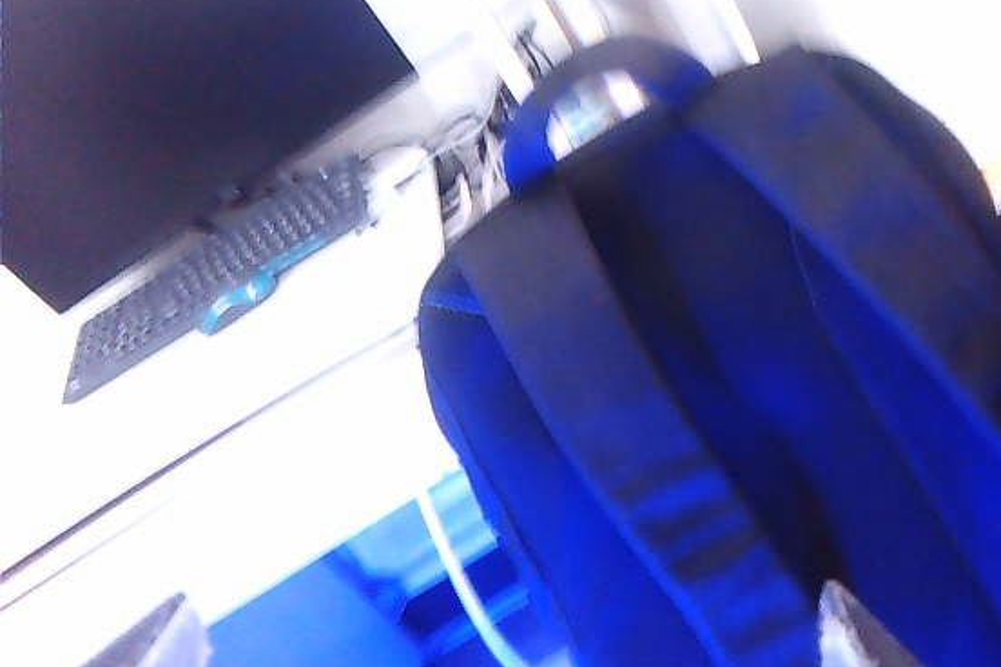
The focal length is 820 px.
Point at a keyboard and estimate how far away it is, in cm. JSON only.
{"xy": [220, 269], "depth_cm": 91.6}
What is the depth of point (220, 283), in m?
0.896
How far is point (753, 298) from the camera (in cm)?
40.7
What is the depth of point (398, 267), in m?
0.774
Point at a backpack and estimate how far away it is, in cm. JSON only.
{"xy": [726, 388], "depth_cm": 41.1}
